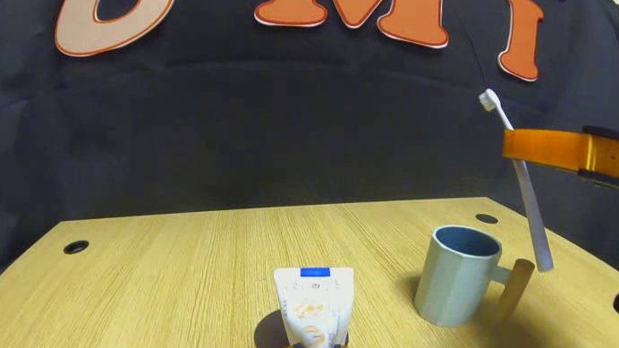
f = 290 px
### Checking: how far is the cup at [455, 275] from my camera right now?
207 millimeters

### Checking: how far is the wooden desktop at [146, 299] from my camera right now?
258 millimeters

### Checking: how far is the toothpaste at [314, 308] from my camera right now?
130 millimeters

